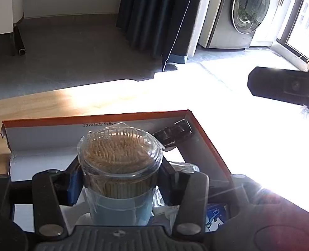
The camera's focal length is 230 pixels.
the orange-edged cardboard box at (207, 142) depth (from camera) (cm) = 26.4
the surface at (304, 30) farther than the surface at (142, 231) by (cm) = 184.4
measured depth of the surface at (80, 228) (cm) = 6.1
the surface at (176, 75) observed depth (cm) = 120.9
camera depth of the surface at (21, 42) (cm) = 105.9
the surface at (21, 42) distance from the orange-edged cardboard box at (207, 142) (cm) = 120.6
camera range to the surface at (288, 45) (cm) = 209.5
